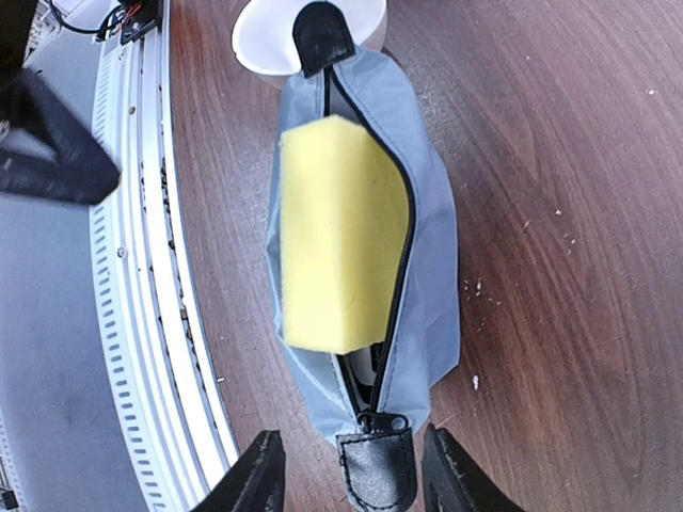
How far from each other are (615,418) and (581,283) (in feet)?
0.325

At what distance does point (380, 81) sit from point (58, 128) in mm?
127

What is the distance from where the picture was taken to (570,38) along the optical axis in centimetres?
22.9

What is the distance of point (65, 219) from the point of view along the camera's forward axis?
337 millimetres

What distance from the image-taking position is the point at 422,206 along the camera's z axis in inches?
5.35

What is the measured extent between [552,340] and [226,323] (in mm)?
231

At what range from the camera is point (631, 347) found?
0.610ft

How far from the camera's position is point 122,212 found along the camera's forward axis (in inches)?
12.18

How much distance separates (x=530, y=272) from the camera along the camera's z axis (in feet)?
0.701

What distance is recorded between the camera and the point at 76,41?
42.8cm

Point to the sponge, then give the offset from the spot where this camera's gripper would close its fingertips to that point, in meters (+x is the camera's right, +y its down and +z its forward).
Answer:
[336, 235], offset (-0.005, -0.061, 0.034)

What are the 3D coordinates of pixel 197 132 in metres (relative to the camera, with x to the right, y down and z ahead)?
(-0.137, -0.111, 0.303)

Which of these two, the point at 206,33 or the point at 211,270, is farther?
the point at 206,33

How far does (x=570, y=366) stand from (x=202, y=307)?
0.271 metres

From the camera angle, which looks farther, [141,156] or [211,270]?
[141,156]

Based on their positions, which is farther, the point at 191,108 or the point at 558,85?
the point at 191,108

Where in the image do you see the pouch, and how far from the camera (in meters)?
(431, 287), 0.155 meters

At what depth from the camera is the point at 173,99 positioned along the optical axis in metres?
0.321

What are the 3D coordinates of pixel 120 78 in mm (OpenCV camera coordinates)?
(-286, -221, 358)
